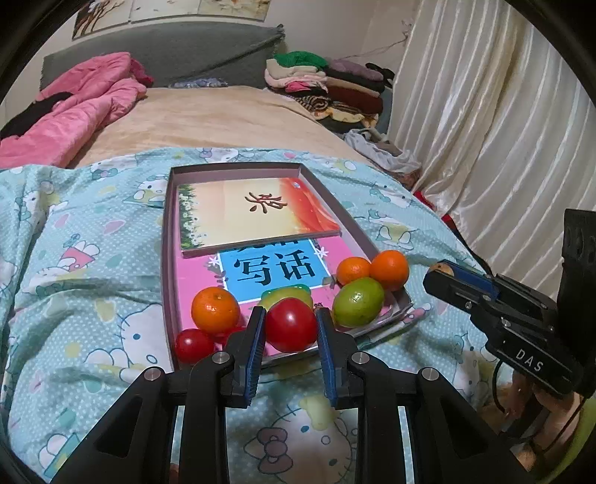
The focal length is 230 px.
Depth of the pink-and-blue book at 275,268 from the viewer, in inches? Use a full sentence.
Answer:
The camera is separated from the pink-and-blue book at 275,268 by 9.7 in.
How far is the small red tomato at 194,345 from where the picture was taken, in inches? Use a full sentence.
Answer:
From the lens, the small red tomato at 194,345 is about 5.6 in away.
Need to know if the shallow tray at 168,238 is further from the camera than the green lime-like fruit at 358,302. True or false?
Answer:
True
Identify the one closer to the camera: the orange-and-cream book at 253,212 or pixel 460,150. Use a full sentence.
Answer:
From the camera's viewpoint, the closer of the orange-and-cream book at 253,212 and pixel 460,150 is the orange-and-cream book at 253,212.
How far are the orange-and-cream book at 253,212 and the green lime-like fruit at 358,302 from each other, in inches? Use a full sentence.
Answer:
Measured point to point, the orange-and-cream book at 253,212 and the green lime-like fruit at 358,302 are 6.9 in apart.
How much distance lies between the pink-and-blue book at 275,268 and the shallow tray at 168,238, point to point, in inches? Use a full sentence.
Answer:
The direct distance between the pink-and-blue book at 275,268 and the shallow tray at 168,238 works out to 4.8 in.
